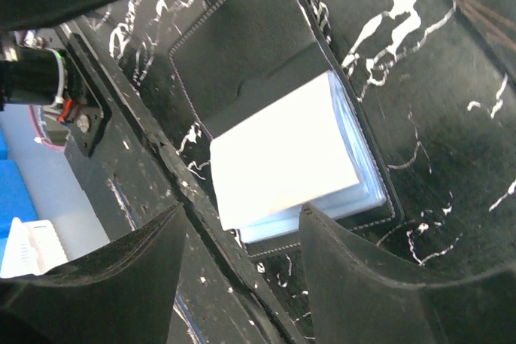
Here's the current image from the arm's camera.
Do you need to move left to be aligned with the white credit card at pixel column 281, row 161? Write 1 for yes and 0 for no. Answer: 0
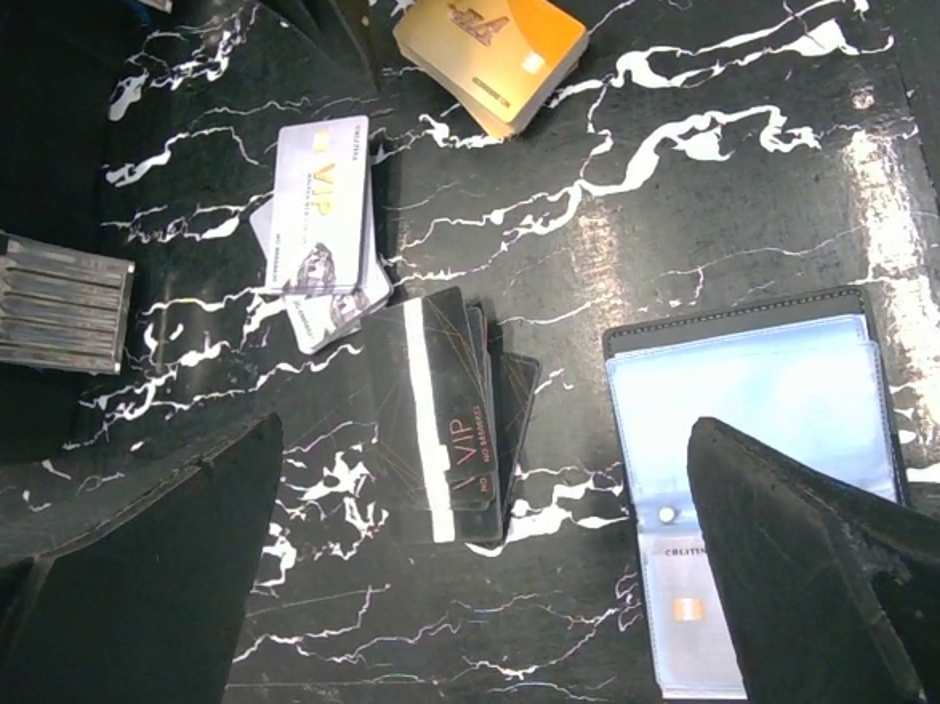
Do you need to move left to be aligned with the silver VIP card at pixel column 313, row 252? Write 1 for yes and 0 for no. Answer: 1
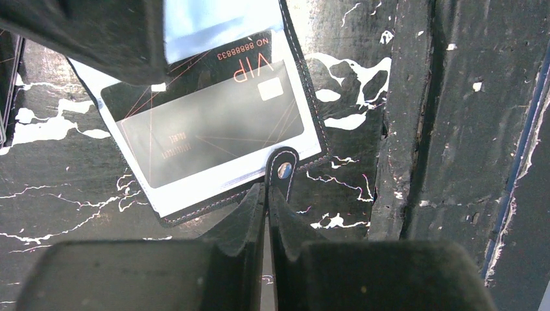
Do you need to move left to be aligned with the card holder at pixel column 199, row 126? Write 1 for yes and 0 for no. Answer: 1
